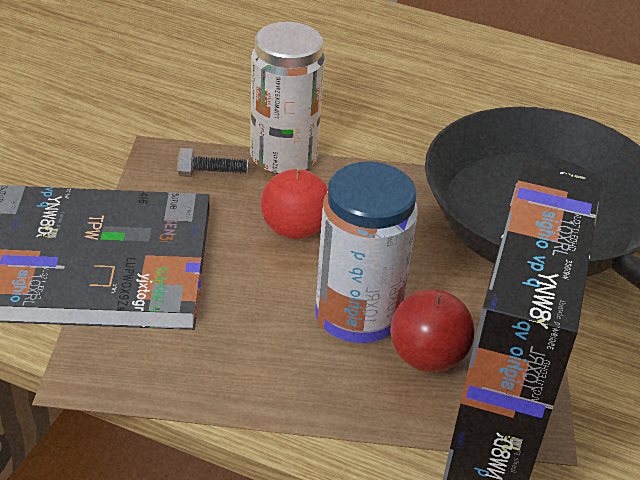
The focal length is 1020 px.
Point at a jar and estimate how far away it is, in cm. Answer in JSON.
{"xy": [364, 250], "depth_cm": 79.9}
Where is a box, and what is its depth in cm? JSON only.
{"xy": [525, 326], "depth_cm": 62.8}
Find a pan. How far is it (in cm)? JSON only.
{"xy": [547, 139], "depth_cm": 108.5}
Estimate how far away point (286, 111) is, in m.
0.986
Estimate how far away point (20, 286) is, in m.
0.875
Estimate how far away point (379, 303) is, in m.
0.841
